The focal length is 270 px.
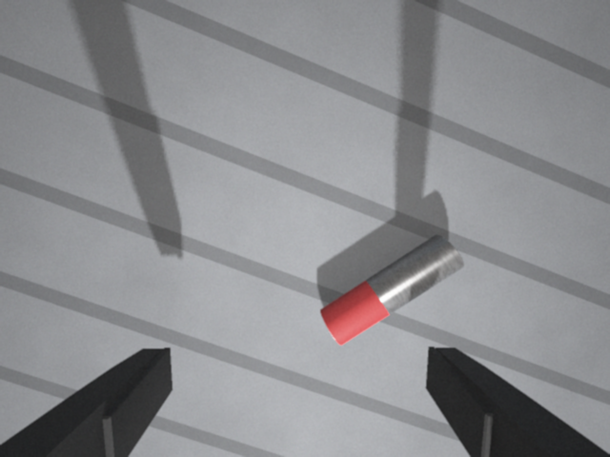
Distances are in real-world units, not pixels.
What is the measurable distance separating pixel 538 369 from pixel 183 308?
18.6 centimetres

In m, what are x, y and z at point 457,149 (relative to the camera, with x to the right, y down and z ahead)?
(0.072, -0.037, 0.126)

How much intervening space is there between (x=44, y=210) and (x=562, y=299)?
0.257 meters

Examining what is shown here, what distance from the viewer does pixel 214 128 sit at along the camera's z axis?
0.122 meters

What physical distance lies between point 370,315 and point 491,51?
13.1 centimetres

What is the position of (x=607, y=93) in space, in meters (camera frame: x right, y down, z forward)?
(0.141, -0.063, 0.124)

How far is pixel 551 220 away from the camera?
13.1 cm

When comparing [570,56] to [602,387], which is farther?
[602,387]

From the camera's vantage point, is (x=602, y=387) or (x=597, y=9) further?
(x=602, y=387)

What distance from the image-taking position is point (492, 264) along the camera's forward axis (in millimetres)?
133

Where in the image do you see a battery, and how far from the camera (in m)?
(391, 288), 0.115 m

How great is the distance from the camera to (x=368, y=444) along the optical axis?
143 mm

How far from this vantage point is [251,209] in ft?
0.417

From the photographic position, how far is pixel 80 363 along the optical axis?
13.4 centimetres

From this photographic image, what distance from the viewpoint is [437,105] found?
12.3cm

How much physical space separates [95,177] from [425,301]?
16.9 centimetres

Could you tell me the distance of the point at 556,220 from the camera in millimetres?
131
